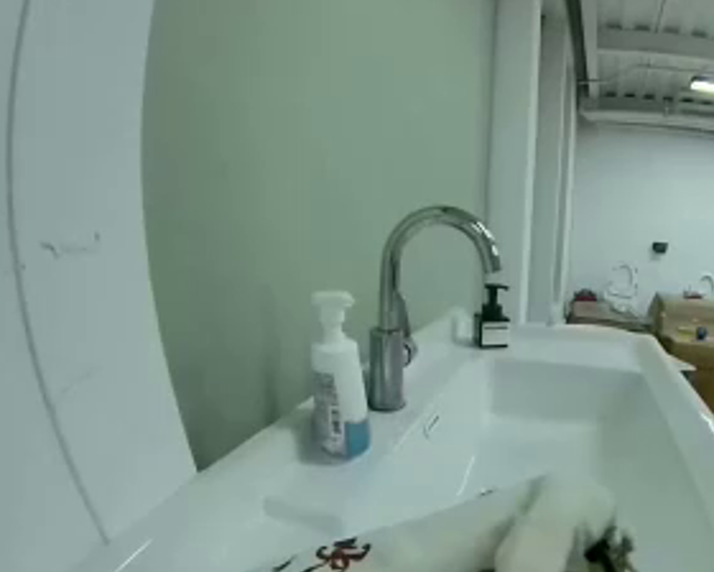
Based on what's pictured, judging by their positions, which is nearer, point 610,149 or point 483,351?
point 483,351

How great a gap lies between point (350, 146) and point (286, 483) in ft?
2.113

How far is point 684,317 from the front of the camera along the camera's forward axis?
6.666 feet

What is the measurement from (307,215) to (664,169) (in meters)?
4.767

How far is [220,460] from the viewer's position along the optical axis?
0.349 meters

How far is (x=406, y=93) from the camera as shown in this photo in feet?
3.254

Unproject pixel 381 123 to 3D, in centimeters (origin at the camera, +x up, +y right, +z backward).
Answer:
(36.8, 3.9, -90.3)

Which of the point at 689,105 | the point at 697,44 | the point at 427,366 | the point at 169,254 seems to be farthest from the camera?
the point at 689,105

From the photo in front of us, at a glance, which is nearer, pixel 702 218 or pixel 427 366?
pixel 427 366

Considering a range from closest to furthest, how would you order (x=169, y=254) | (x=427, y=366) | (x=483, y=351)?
1. (x=169, y=254)
2. (x=427, y=366)
3. (x=483, y=351)

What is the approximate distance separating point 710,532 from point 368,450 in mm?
376

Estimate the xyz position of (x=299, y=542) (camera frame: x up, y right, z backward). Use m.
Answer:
(-0.209, -0.063, -0.295)

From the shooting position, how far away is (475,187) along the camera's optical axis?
1.545m

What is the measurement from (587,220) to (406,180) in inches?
159.93

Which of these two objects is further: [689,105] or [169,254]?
[689,105]

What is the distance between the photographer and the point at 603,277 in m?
4.050

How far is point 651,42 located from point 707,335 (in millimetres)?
2701

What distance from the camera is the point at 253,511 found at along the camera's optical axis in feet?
1.085

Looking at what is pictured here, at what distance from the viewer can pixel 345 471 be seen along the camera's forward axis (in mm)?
373

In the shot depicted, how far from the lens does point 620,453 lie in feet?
1.593

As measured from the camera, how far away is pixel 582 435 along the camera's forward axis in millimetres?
588

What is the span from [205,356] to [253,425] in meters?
0.135

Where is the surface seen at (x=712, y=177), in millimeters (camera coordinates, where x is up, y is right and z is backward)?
(1574, 3897, -3266)
